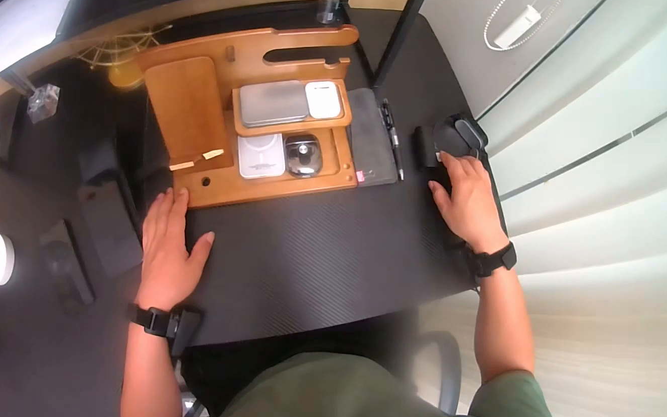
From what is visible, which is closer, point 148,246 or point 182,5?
point 148,246

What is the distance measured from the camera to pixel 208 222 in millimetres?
447

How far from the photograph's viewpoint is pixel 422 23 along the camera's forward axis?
0.602 meters

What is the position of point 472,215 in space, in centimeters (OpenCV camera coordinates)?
(19.6, 0.8, 40.5)

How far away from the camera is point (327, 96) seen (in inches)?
16.08

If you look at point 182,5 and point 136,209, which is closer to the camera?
point 136,209

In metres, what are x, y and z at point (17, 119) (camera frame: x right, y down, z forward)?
(-0.677, -0.208, 0.388)

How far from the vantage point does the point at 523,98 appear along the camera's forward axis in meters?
0.448

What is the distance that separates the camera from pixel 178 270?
35.0 cm

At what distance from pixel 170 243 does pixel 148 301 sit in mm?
82

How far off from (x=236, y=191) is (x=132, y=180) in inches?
6.96

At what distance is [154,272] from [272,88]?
29.4 centimetres

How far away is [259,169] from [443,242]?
1.027 feet

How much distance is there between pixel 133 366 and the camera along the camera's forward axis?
11.74 inches

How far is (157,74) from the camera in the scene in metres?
0.301

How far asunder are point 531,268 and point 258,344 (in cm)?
50.4

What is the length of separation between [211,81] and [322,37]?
0.147 metres

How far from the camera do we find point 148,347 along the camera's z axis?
30.7cm

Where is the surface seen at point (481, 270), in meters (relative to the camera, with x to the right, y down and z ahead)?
(0.210, 0.084, 0.394)

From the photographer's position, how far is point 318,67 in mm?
417
